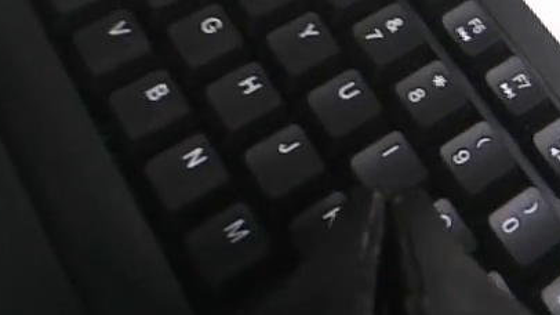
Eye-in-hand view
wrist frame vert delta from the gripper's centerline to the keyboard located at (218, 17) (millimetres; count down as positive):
-30
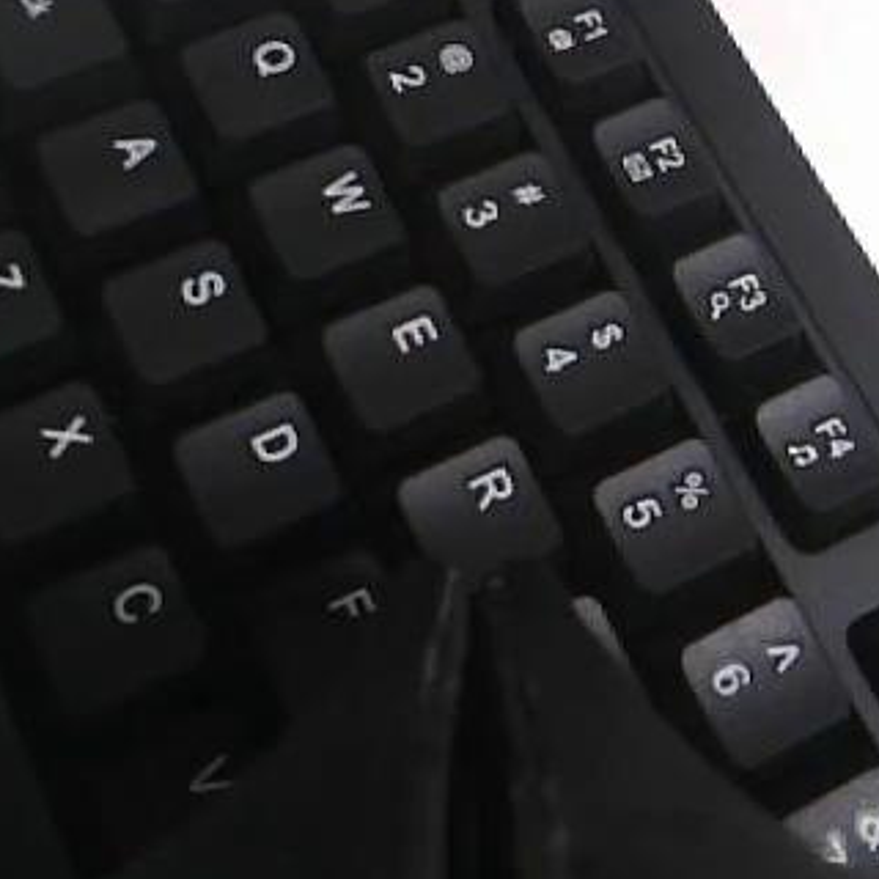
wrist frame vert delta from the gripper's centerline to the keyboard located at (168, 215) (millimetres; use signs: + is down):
-35
